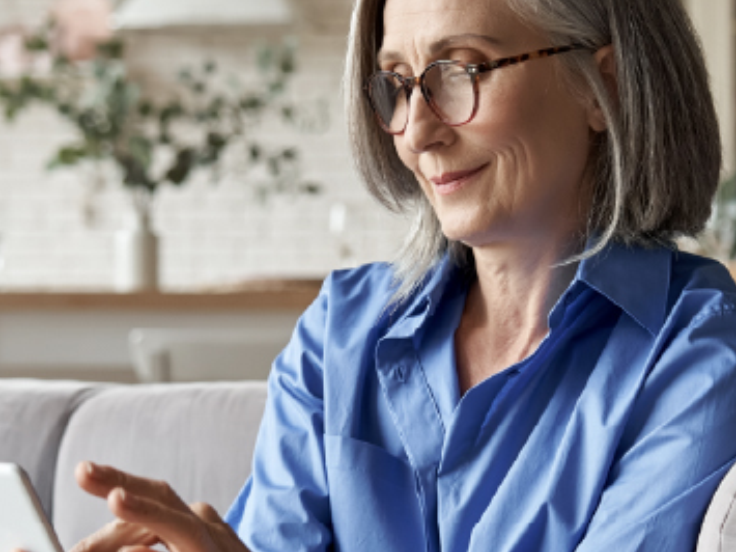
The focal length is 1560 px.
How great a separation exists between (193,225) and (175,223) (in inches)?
3.2

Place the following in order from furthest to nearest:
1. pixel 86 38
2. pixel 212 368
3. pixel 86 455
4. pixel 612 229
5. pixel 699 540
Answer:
pixel 86 38 → pixel 212 368 → pixel 86 455 → pixel 612 229 → pixel 699 540

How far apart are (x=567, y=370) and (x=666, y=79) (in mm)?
266

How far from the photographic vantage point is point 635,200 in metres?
1.35

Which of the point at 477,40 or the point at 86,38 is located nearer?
the point at 477,40

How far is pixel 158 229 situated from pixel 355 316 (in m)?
5.39

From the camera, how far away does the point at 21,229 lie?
6804 mm

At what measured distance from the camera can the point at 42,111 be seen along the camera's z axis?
6821 mm

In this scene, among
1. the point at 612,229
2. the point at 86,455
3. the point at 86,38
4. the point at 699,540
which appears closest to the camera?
the point at 699,540

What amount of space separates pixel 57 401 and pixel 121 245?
2576 mm

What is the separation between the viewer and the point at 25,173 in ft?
22.4

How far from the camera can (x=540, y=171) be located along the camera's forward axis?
1338 millimetres

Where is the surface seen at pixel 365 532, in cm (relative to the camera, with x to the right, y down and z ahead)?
(0, 21, 129)

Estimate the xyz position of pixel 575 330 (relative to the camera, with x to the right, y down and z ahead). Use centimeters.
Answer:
(17, 5, 129)

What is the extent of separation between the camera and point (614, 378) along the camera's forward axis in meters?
1.24

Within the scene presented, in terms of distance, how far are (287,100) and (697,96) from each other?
17.9 ft

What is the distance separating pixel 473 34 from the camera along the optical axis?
1.32 metres

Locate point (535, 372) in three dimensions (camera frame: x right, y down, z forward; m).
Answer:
(0.14, 0.08, 1.28)

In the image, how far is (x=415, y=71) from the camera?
4.41 feet

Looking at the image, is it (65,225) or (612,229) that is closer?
(612,229)

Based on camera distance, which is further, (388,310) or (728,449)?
(388,310)

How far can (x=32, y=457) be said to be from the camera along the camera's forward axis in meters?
1.70

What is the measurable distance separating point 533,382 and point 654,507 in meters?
0.20
